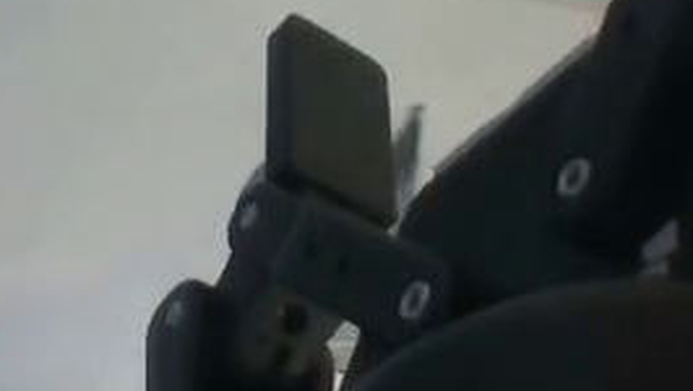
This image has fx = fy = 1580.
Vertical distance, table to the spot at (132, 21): 0.0 centimeters
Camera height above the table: 21.3 centimeters
